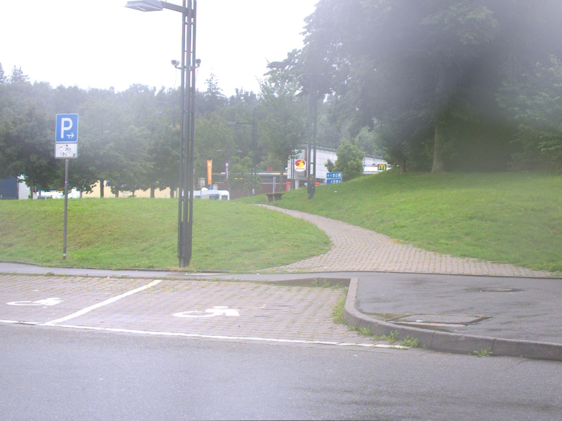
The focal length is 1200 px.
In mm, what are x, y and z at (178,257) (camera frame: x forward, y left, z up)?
(25011, 2131, -978)

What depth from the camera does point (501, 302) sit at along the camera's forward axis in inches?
597

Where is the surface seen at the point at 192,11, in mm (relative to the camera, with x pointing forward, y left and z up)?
(22903, 1681, 3777)

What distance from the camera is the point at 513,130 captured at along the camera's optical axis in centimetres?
4744

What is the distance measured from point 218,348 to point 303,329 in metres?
2.10

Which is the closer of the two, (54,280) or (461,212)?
(54,280)

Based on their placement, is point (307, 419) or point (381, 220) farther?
point (381, 220)

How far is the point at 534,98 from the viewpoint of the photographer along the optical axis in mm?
41731

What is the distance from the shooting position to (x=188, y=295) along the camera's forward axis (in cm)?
1835

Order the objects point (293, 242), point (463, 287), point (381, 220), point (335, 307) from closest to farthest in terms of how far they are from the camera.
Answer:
point (335, 307), point (463, 287), point (293, 242), point (381, 220)

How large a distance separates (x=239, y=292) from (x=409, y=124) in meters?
32.5

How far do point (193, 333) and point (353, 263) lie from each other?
30.1 ft

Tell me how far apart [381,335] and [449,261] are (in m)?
9.83

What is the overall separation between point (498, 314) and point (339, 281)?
527 centimetres

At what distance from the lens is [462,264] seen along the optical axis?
70.9 ft

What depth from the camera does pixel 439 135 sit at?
51071mm

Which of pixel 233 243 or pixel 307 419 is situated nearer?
pixel 307 419

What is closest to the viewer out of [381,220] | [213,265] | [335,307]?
[335,307]

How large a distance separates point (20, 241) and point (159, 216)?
3542 mm

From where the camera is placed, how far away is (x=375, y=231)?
30.4m

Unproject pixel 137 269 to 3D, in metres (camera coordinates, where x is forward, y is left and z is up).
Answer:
(23.50, 2.81, -1.14)

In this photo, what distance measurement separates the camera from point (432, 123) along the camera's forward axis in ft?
162

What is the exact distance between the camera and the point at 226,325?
14.3 meters
